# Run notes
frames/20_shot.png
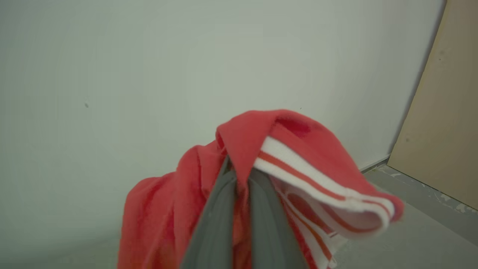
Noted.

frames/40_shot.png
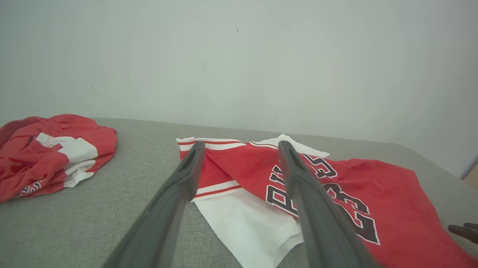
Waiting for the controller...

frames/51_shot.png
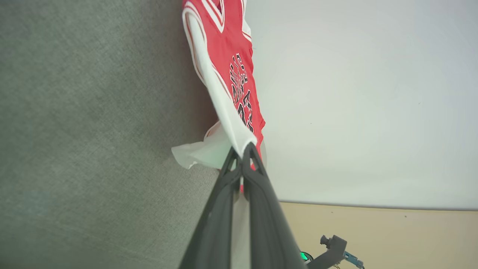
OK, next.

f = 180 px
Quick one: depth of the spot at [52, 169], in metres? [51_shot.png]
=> 0.113
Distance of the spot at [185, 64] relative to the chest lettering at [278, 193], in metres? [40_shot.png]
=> 0.481
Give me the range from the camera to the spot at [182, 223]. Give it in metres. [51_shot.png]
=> 0.245
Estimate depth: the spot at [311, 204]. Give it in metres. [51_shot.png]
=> 1.330
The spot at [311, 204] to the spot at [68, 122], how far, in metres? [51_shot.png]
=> 1.459
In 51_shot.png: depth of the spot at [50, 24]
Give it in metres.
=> 0.105
